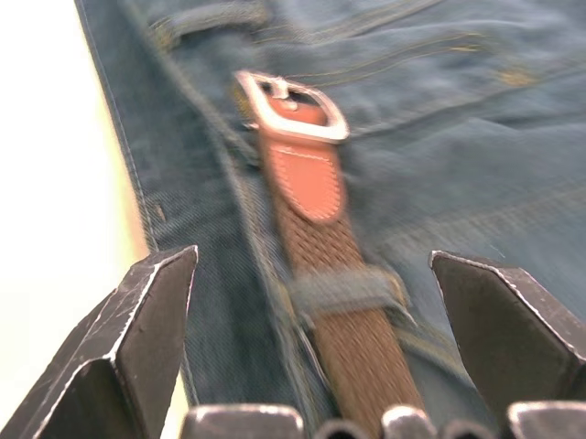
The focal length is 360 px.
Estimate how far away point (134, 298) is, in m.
0.068
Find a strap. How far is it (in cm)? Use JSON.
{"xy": [363, 360], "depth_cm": 12.9}
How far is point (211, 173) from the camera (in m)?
0.163
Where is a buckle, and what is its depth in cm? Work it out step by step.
Position in the image: (334, 132)
Edge pixels: (246, 94), (348, 128)
Apparent size = sqrt((348 - 246)^2 + (128 - 94)^2) = 108 px
True size ≈ 5.3 cm
Distance from the camera = focal length * true size / apparent size = 360 * 5.3 / 108 = 17.7 cm
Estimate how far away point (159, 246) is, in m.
0.152
